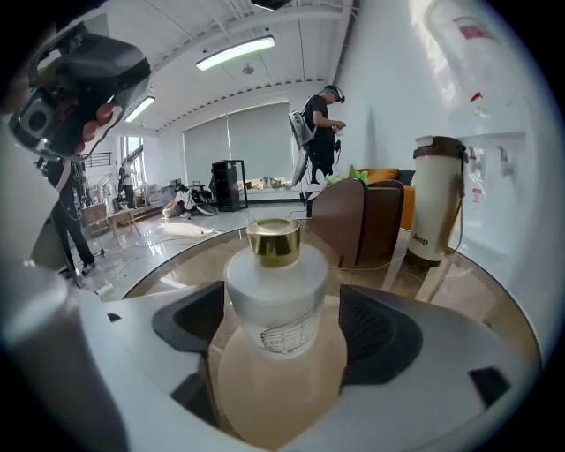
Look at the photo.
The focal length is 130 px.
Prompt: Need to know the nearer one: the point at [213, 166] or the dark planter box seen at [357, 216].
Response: The dark planter box seen at [357, 216], I think.

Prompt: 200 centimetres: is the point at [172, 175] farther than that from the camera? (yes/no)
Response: Yes.

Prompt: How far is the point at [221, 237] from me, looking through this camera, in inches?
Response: Depth: 12.4 inches.

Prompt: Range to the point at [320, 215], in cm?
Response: Looks like 25.4 centimetres.

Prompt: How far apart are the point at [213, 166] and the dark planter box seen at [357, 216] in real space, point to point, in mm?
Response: I get 2986 millimetres.

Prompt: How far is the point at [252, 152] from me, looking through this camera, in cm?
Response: I'd estimate 312.7 centimetres.

